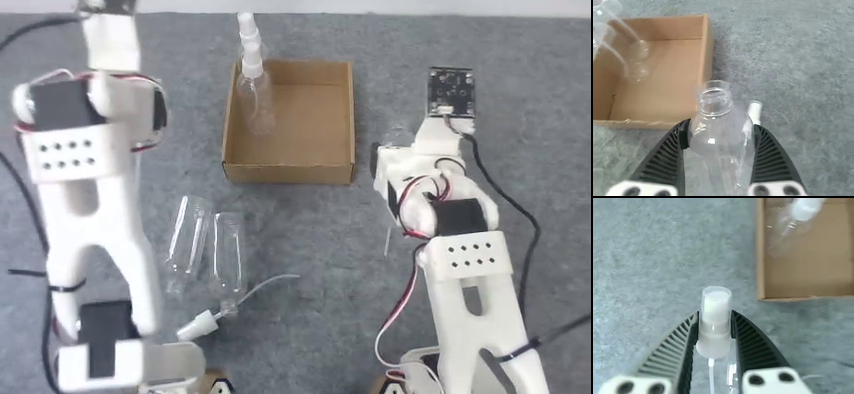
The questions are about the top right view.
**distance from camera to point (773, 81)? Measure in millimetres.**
~282 mm.

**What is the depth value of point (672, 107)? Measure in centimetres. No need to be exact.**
~28 cm.

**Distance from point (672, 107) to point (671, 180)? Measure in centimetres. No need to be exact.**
~21 cm.

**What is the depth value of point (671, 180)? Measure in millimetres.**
~84 mm.

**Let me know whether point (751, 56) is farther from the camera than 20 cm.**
Yes.

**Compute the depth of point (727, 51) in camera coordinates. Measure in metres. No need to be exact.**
~0.31 m.

